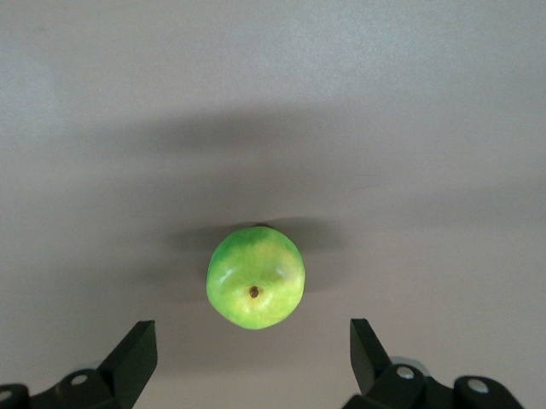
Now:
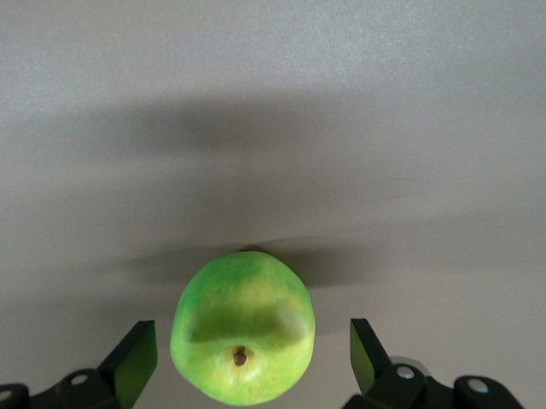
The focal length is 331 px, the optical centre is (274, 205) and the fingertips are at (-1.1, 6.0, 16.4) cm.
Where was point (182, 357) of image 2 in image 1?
[216, 291]
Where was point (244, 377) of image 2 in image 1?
[257, 306]
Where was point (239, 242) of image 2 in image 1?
[246, 220]
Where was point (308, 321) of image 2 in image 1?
[300, 269]
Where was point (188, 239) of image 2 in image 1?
[204, 219]
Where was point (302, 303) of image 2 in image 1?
[295, 258]
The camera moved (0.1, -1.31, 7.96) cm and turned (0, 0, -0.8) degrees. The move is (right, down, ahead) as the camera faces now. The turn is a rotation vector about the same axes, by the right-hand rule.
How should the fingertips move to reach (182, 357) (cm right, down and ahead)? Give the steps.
Same point in image 1: (216, 291)
Lens distortion: small
With the camera's turn undone = (216, 291) rotated by (0, 0, 0.8) degrees = (215, 290)
Shift in y = 290 - 357 = -67 px
Pixels from centre = 290 - 205 = 85 px
Depth = (focal length × move down - pixels from centre × move ahead) / shift = (331 × (-1.31) - 85 × 7.96) / (-67) = (-433.61 - 676.6) / (-67) = -1110.21 / (-67) = 16.6 cm
Right of the camera = (x - centre x) × depth / focal length = (182 - 274) × 16.6 / 331 = -4.6 cm
Down from the camera = (y - centre y) × depth / focal length = (357 - 205) × 16.6 / 331 = 7.6 cm
Offset = (right, down, depth) - fingertips = (-4.6, 7.6, 16.6) - (-1.1, 6.0, 16.4) = (-3.5, 1.6, 0.2) cm
Between the fingers? maybe
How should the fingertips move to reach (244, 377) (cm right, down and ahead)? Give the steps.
Same point in image 1: (257, 306)
Lens distortion: small
With the camera's turn undone = (257, 306) rotated by (0, 0, 0.8) degrees = (256, 306)
Shift in y = 306 - 377 = -71 px
Pixels from centre = 306 - 205 = 101 px
Depth = (focal length × move down - pixels from centre × move ahead) / shift = (331 × (-1.31) - 101 × 7.96) / (-71) = (-433.61 - 803.96) / (-71) = -1237.57 / (-71) = 17.4 cm
Right of the camera = (x - centre x) × depth / focal length = (244 - 274) × 17.4 / 331 = -1.6 cm
Down from the camera = (y - centre y) × depth / focal length = (377 - 205) × 17.4 / 331 = 9.0 cm
Offset = (right, down, depth) - fingertips = (-1.6, 9.0, 17.4) - (-1.1, 6.0, 16.4) = (-0.5, 3.0, 1.0) cm
Between the fingers? no
